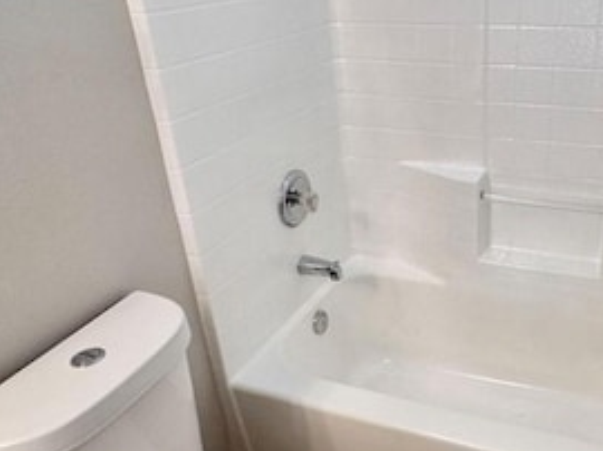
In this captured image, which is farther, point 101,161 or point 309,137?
point 309,137

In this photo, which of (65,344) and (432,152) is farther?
(432,152)

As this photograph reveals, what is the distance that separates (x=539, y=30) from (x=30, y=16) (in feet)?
3.60

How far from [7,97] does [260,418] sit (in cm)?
90

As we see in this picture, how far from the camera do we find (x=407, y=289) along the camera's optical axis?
1858 millimetres

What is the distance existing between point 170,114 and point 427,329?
1058mm

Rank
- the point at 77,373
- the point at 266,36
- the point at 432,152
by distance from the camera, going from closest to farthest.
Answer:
the point at 77,373 → the point at 266,36 → the point at 432,152

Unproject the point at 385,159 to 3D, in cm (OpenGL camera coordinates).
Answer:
(27, 20, -180)

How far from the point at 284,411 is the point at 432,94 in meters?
0.93

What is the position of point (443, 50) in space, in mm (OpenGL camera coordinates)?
(398, 480, -1576)

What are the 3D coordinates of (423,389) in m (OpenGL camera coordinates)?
(0.40, -0.52, -1.82)

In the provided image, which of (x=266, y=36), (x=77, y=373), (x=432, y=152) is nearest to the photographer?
(x=77, y=373)

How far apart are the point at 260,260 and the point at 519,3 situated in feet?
3.03

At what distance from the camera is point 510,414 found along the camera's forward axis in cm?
168

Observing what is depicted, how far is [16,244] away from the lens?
3.49 feet

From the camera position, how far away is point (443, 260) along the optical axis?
1786mm

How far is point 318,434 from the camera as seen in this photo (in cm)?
141

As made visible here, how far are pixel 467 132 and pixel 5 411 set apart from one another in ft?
4.08

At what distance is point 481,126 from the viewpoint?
1.61m

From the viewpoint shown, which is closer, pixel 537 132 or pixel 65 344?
pixel 65 344

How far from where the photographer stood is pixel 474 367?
181 centimetres

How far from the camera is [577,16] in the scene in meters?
1.36

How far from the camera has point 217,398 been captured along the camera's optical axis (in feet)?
5.07
